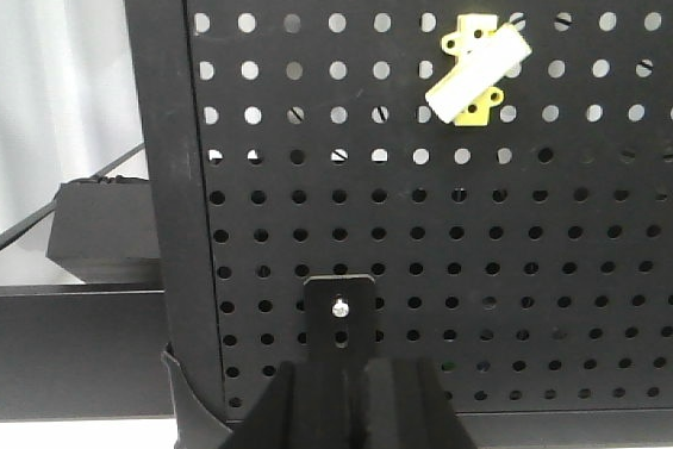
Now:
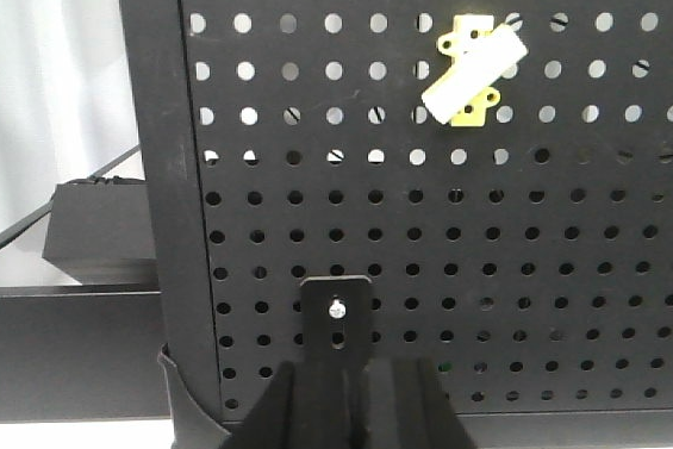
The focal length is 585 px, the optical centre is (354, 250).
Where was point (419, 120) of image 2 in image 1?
[423, 120]
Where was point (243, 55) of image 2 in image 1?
[247, 54]
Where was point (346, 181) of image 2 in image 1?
[349, 180]
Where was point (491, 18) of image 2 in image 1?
[494, 18]
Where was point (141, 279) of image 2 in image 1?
[144, 278]
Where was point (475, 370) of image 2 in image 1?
[478, 370]
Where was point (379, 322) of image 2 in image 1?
[382, 321]
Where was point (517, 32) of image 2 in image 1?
[521, 32]
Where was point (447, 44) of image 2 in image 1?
[450, 44]
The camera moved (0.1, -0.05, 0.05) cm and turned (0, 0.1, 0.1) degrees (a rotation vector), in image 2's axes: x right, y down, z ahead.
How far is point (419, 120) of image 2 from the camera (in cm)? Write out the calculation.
In image 1: (423, 120)
Lens distortion: small
With the camera's turn undone = (423, 120) rotated by (0, -0.1, -0.1) degrees = (422, 120)
Disparity in x = 422 - 419 = 3 px, too small to triangulate
Depth ≈ 22.3 cm
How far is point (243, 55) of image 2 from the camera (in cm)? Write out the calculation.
In image 1: (247, 54)
Lens distortion: small
With the camera's turn undone = (247, 54) rotated by (0, -0.1, -0.1) degrees = (246, 54)
Disparity in x = 246 - 243 = 3 px, too small to triangulate
Depth ≈ 21.0 cm
